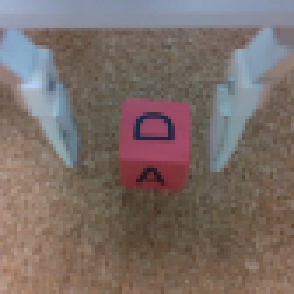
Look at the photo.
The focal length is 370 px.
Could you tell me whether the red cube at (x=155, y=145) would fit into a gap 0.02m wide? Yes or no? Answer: no
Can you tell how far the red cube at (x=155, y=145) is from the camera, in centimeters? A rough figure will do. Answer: 18
